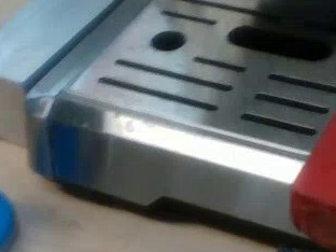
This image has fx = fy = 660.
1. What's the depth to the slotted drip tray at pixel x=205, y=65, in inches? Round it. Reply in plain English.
That's 13 inches.
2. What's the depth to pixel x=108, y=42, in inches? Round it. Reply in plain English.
That's 14 inches.
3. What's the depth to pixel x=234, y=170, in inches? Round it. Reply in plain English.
That's 11 inches.
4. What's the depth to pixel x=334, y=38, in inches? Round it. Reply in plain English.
That's 13 inches.
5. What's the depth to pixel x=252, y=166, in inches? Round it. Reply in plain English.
That's 11 inches.
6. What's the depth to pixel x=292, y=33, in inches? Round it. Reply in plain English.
That's 14 inches.
